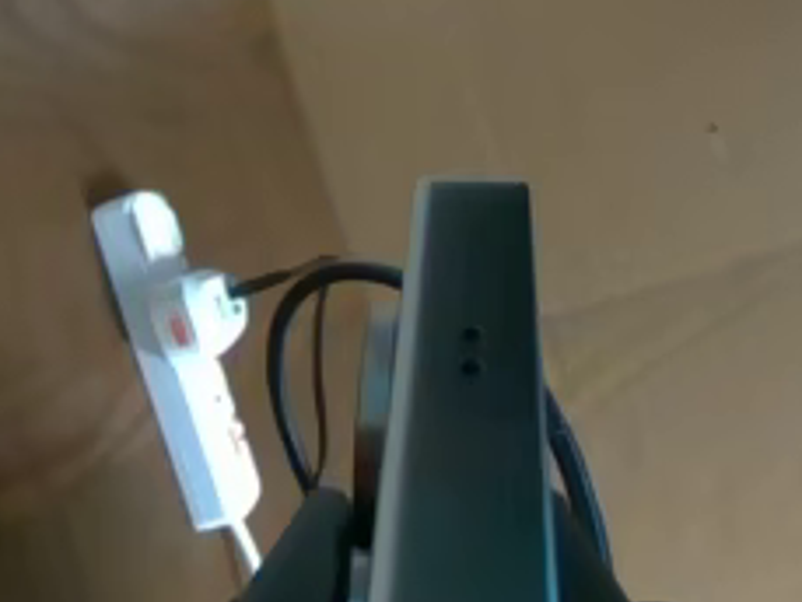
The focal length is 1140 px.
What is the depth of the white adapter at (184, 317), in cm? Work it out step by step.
True size ≈ 20.6 cm
Endpoints: (142, 193), (250, 508)
Size in pixels = √((250 − 142)² + (508 − 193)²) = 333 px
Depth = focal length × true size ÷ size in pixels = 1140 × 20.6 ÷ 333 = 70.5 cm
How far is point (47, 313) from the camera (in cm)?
61.9
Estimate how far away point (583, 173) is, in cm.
104.1
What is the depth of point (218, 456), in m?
0.691
